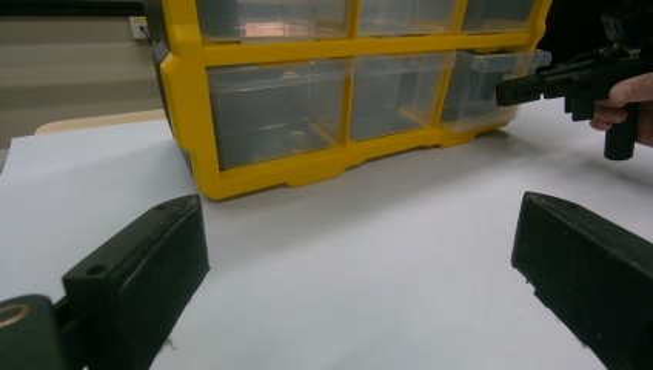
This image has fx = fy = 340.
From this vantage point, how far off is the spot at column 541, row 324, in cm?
About 19.4 centimeters.

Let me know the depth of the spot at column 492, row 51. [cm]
Close to 36.3 centimeters.

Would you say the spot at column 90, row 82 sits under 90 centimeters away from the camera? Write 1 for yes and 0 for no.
0

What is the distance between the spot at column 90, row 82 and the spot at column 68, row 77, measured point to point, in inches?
Around 2.4 inches, point to point.

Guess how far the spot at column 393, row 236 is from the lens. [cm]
Looks like 25.2 centimeters.

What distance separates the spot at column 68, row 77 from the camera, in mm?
About 1140 millimeters.

